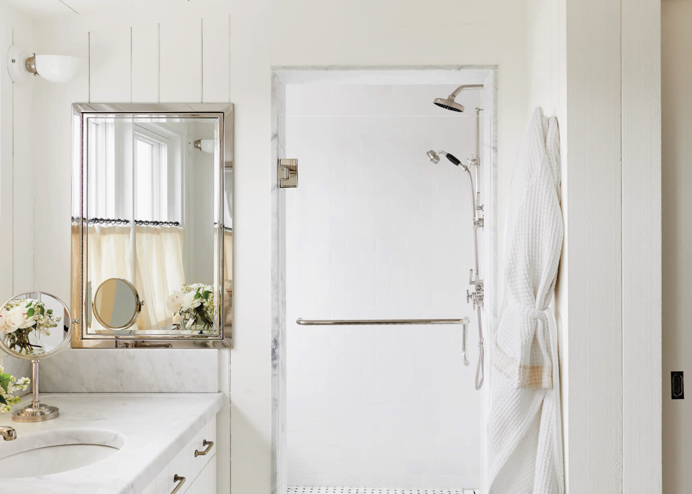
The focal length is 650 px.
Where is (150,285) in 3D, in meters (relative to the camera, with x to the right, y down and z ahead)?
(-0.71, 0.14, 2.39)

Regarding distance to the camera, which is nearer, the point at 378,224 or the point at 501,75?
the point at 501,75

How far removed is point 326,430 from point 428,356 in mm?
687

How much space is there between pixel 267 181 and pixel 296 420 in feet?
5.34

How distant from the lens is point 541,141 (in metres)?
1.81

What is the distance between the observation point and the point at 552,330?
69.8 inches

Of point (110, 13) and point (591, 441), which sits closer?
point (591, 441)

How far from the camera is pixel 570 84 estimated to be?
1.70m

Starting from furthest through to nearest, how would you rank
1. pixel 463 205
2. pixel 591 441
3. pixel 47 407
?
1. pixel 463 205
2. pixel 47 407
3. pixel 591 441

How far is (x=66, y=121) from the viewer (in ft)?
7.92

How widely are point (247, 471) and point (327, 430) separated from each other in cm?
118

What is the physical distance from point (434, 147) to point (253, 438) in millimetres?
1826

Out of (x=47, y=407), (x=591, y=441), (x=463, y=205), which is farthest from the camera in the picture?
(x=463, y=205)

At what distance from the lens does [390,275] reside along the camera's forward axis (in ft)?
11.2

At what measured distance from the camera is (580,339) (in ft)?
5.47

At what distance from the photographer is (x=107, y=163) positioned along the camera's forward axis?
7.89ft

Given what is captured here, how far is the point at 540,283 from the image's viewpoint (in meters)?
1.77

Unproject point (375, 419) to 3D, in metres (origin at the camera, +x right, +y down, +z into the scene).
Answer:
(0.16, 0.93, 3.43)

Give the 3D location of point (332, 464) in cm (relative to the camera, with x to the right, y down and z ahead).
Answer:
(-7, 118, 345)

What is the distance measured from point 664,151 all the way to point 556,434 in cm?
83

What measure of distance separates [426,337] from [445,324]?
14cm

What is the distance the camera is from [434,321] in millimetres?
3222

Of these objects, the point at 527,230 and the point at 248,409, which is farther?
the point at 248,409
